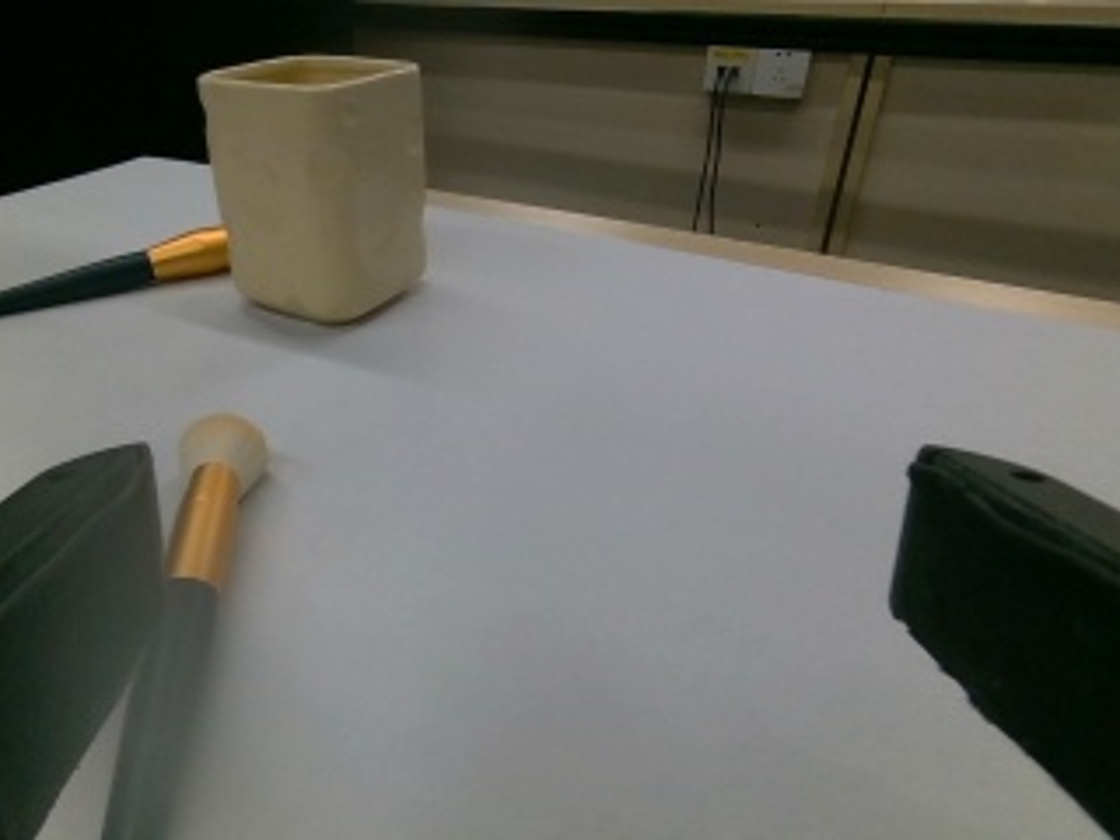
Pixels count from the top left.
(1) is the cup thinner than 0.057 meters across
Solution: no
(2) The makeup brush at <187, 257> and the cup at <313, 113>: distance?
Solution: 0.140 meters
